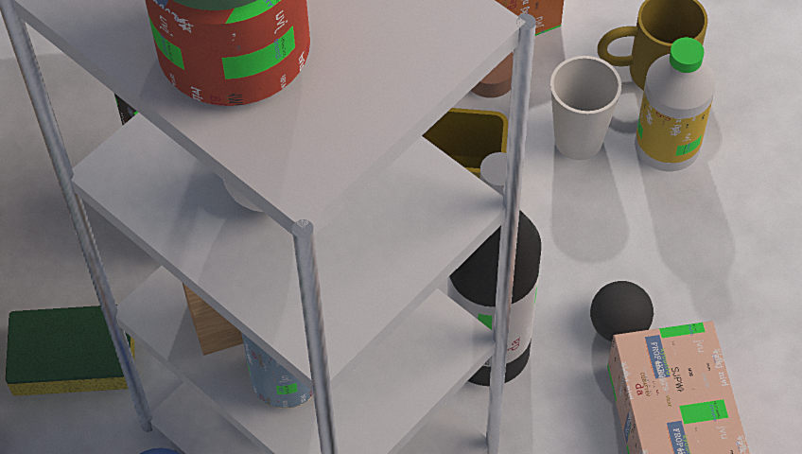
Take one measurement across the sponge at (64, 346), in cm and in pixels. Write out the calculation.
True span ≈ 7.6 cm
Endpoints: (62, 308), (67, 391)
Span in the image = √((67 − 62)² + (391 − 308)²) = 83 px
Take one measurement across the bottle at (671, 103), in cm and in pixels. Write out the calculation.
True span ≈ 6.3 cm
Endpoints: (642, 97), (710, 111)
Span in the image = √((710 − 642)² + (111 − 97)²) = 69 px
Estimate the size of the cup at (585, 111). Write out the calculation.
True span ≈ 10.2 cm
Endpoints: (585, 56), (585, 158)
Span in the image = 158 − 56 = 102 px
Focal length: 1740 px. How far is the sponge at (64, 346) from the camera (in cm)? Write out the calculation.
Depth = focal length × true span ÷ span in the image = 1740 × 7.6 ÷ 83 = 159.3 cm
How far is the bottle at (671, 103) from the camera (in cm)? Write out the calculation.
Depth = focal length × true span ÷ span in the image = 1740 × 6.3 ÷ 69 = 158.9 cm
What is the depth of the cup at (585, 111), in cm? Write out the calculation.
Depth = focal length × true span ÷ span in the image = 1740 × 10.2 ÷ 102 = 174.0 cm
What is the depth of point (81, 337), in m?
1.558
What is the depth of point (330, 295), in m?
1.140
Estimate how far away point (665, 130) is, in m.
1.620
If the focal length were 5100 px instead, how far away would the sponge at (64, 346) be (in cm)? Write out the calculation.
Depth = focal length × true span ÷ span in the image = 5100 × 7.6 ÷ 83 = 467.0 cm
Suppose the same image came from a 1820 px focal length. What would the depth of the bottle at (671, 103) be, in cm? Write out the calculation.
Depth = focal length × true span ÷ span in the image = 1820 × 6.3 ÷ 69 = 166.2 cm
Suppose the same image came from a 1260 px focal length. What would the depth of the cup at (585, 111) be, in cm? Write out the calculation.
Depth = focal length × true span ÷ span in the image = 1260 × 10.2 ÷ 102 = 126.0 cm
